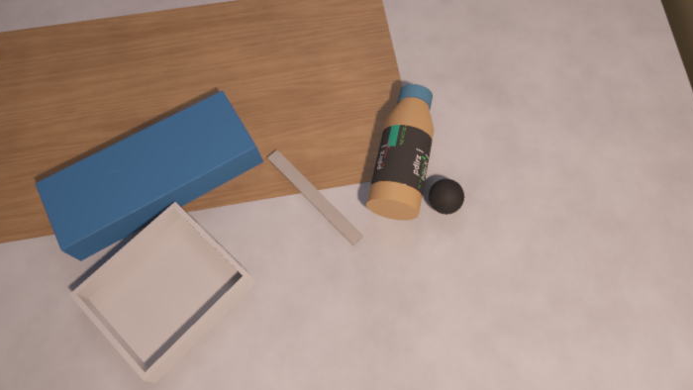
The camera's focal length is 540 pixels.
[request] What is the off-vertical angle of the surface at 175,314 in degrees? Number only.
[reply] 90
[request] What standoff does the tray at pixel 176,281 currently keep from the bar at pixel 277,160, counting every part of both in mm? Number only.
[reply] 75
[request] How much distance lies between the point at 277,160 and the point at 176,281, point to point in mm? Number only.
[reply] 127
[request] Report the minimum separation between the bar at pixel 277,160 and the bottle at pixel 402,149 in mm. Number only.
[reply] 18
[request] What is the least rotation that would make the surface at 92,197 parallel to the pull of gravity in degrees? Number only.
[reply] 90
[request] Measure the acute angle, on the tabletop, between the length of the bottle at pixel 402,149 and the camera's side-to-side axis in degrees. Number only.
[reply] 77
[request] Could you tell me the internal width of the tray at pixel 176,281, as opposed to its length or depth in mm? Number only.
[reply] 83
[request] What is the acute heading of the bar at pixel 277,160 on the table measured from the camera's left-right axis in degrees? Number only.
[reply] 47
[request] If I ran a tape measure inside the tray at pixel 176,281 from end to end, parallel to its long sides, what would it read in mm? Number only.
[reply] 92
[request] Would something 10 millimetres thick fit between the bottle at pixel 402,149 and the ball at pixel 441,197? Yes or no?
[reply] No
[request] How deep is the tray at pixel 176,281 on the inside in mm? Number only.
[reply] 18
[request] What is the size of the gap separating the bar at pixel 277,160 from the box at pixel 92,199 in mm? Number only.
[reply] 4
